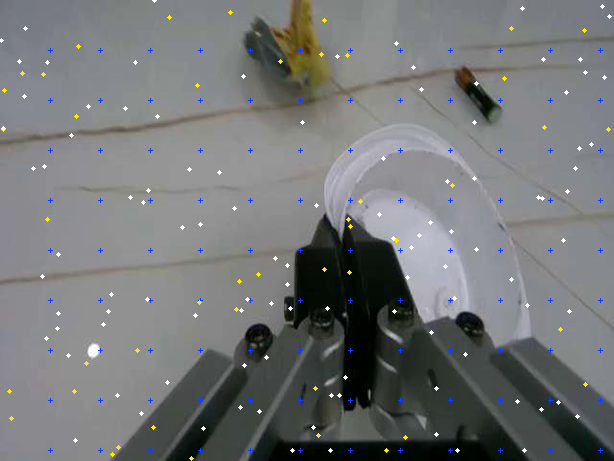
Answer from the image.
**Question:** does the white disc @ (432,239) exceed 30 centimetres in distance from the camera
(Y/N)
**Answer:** N

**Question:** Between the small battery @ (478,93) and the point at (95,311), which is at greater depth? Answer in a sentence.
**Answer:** When the small battery @ (478,93) and the point at (95,311) are compared by camera distance, the farther is the small battery @ (478,93).

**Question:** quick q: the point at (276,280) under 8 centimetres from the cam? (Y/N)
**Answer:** N

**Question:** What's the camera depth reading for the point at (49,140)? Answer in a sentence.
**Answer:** Relative to the camera, the point at (49,140) sits at a depth of 22.3 centimetres.

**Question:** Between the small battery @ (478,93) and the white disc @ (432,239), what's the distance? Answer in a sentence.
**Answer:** The estimated distance from the white disc @ (432,239) to the small battery @ (478,93) is 11.7 centimetres.

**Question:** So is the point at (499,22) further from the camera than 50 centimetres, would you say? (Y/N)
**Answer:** N

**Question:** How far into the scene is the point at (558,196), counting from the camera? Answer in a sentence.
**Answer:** Seen from the camera, the point at (558,196) lies at a depth of 18.0 centimetres.

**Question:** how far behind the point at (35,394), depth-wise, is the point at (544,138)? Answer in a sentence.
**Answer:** The point at (544,138) is farther from the camera than the point at (35,394) by 7.3 centimetres.

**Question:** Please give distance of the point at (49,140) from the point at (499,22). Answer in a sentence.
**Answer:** The distance of the point at (49,140) from the point at (499,22) is about 39.1 centimetres.

